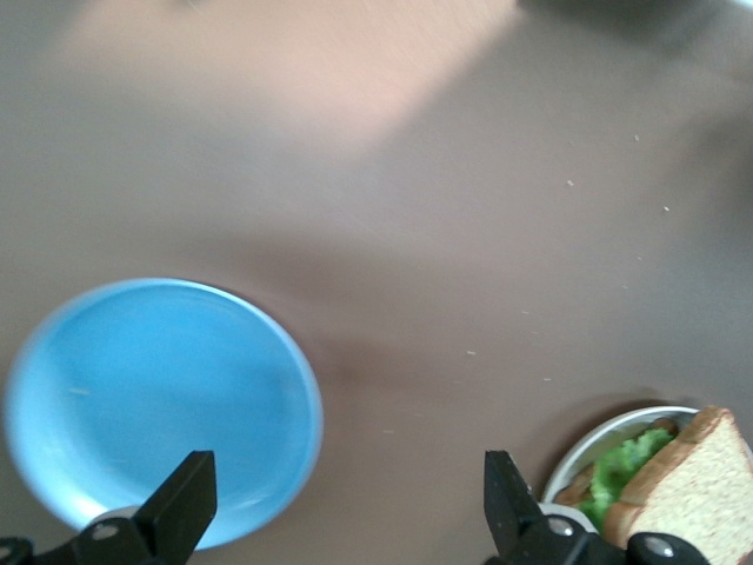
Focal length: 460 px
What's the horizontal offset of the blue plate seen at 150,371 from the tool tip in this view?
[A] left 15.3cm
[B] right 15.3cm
A
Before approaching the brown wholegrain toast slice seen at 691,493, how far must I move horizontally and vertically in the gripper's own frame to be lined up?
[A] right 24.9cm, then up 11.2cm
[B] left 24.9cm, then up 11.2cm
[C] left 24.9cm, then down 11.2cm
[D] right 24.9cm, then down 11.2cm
D
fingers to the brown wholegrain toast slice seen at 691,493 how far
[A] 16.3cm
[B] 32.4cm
B
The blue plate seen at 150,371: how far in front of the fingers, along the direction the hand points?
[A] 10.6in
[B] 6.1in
B
